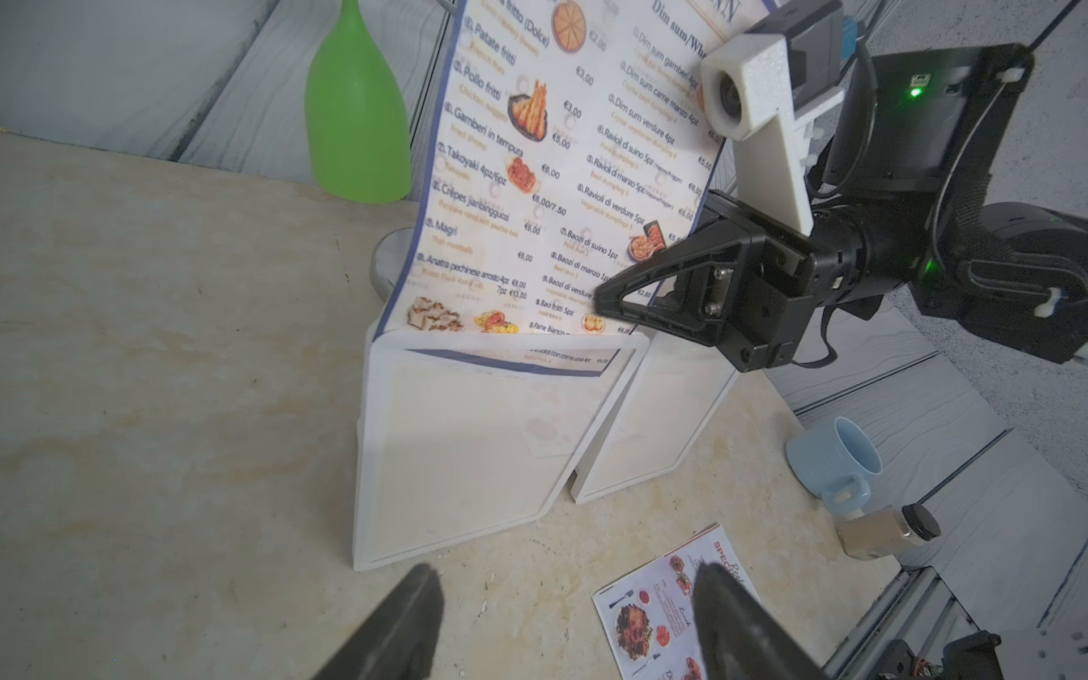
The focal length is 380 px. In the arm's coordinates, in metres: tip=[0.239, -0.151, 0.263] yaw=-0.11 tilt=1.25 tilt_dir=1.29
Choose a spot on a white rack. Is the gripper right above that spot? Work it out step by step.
White rack: pixel (459, 447)
Where the gripper would land: (396, 676)
Error right in the picture ≈ -0.008 m (measured in the arm's xy plane; from this camera angle, the point appears right of the landing spot)
Error up in the picture ≈ 0.095 m
Picture right, in the arm's axes = (cos(yaw), sin(yaw)) = (cos(-0.11), sin(-0.11)) = (0.994, -0.110)
Picture up, in the arm's axes = (-sin(yaw), cos(yaw)) = (0.110, 0.994)
Move = error right * picture right + error up * picture up = -0.008 * (0.994, -0.110) + 0.095 * (0.110, 0.994) = (0.002, 0.095) m
Goal = tip + move = (0.239, -0.151) + (0.002, 0.095) = (0.241, -0.056) m
Length of the move = sqrt(0.002^2 + 0.095^2) = 0.095 m
Lined up (within 0.02 m)? 0.095 >= 0.02, so no
